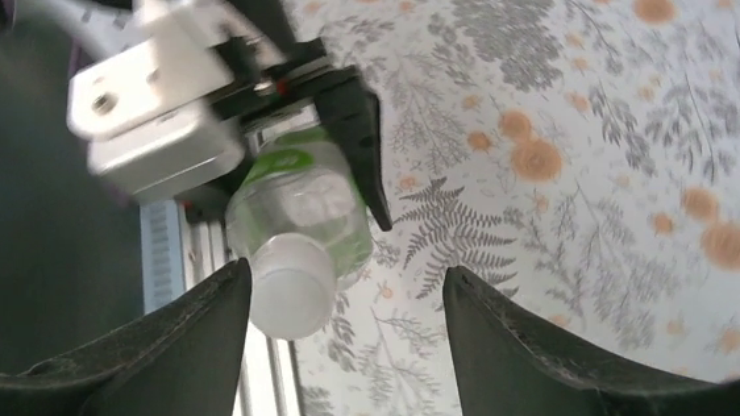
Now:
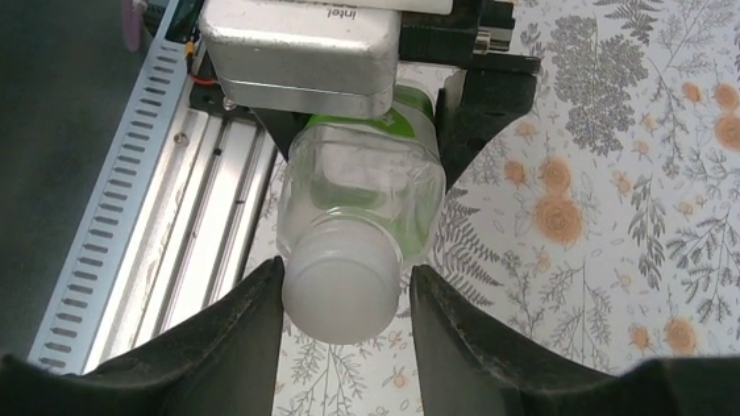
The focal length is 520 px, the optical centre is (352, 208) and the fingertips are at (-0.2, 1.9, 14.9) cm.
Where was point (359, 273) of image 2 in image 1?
[292, 276]
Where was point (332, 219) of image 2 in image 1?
[269, 245]
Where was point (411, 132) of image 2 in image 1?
[311, 160]
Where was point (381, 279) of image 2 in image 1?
[309, 274]
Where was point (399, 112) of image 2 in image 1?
[302, 150]
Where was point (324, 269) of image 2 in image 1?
[268, 280]
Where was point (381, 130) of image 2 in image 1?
[286, 171]
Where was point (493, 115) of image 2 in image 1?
[349, 121]
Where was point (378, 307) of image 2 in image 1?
[312, 297]
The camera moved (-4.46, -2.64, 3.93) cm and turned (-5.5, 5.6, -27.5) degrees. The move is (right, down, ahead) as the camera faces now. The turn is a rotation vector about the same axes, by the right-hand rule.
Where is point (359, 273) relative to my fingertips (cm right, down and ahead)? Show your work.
Match in image 1: (292, 276)
Lens distortion: small
Without the rotation = (292, 276) rotated by (5.5, -5.6, 27.5) degrees = (229, 180)
Shift in x = 229 - 359 = -130 px
Pixels from centre = 229 - 352 = -123 px
Depth = (focal length * move right - pixels from centre * move ahead) / shift = (520 * (-4.46) - (-123) * 3.93) / (-130) = (-2319.2 - (-483.39)) / (-130) = -1835.81 / (-130) = 14.1 cm
Right of the camera = (x - centre x) * depth / focal length = (359 - 352) * 14.1 / 520 = 0.2 cm
Down from the camera = (y - centre y) * depth / focal length = (273 - 208) * 14.1 / 520 = 1.8 cm
From the fingertips = (right, down, depth) - fingertips = (0.2, 1.8, 14.1) - (-0.2, 1.9, 14.9) = (0.4, -0.1, -0.8) cm
Between the fingers? yes
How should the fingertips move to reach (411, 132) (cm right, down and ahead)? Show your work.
Match in image 1: (311, 160)
Lens distortion: small
Without the rotation = (311, 160) rotated by (5.5, -5.6, 27.5) degrees = (300, 84)
Shift in x = 300 - 411 = -111 px
Pixels from centre = 300 - 352 = -52 px
Depth = (focal length * move right - pixels from centre * move ahead) / shift = (520 * (-4.46) - (-52) * 3.93) / (-111) = (-2319.2 - (-204.36)) / (-111) = -2114.84 / (-111) = 19.1 cm
Right of the camera = (x - centre x) * depth / focal length = (411 - 352) * 19.1 / 520 = 2.2 cm
Down from the camera = (y - centre y) * depth / focal length = (132 - 208) * 19.1 / 520 = -2.8 cm
From the fingertips = (right, down, depth) - fingertips = (2.2, -2.8, 19.1) - (-0.2, 1.9, 14.9) = (2.4, -4.7, 4.2) cm
Between the fingers? no
